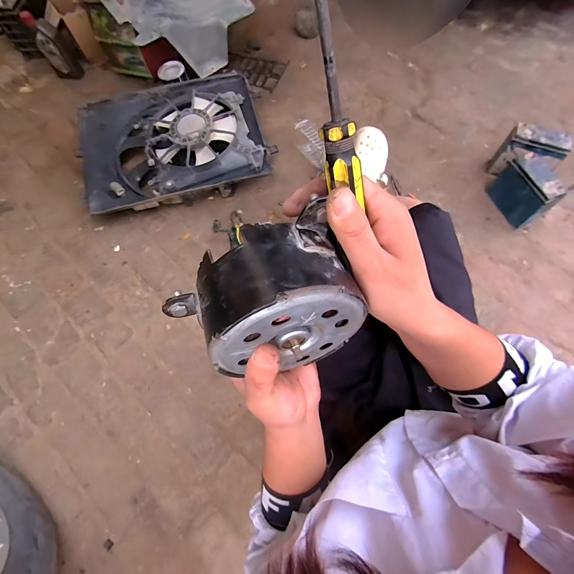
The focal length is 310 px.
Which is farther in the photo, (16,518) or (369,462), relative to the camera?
(16,518)

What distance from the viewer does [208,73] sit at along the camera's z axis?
4.341ft

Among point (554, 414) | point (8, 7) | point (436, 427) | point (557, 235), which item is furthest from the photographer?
point (8, 7)

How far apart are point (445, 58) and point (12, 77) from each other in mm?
1940

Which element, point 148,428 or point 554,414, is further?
point 148,428

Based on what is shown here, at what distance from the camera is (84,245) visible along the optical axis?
1.119 meters

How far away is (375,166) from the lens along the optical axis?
0.855m

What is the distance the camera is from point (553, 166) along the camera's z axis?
94.8cm

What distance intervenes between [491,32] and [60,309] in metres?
2.112

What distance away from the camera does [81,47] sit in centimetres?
141.7

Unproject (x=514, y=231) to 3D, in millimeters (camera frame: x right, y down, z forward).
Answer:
(784, -189, 1019)

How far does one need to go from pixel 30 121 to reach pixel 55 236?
2.086 feet

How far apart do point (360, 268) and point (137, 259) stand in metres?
1.068

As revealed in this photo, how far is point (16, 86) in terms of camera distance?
56.76 inches

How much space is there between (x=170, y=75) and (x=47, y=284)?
2.961 ft

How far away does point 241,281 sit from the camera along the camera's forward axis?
172mm

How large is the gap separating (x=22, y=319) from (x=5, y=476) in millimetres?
465

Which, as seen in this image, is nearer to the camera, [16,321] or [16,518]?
[16,518]

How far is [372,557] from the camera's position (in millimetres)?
208

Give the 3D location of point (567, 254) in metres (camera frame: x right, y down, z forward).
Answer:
(0.939, -0.105, 0.980)

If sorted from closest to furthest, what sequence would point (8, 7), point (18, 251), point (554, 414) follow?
point (554, 414)
point (18, 251)
point (8, 7)

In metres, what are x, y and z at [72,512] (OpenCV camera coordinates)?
(-0.571, 0.605, 0.823)

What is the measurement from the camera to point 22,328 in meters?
1.022
